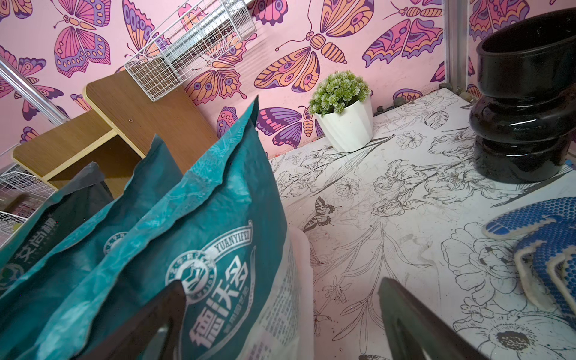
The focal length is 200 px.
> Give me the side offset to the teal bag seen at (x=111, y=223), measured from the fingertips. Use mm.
137 mm left
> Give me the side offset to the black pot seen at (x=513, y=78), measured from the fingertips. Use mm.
259 mm right
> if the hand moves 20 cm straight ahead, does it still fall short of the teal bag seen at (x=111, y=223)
No
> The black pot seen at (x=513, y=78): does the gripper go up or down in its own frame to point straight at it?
Up
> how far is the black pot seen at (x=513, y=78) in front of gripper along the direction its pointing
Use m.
0.19 m
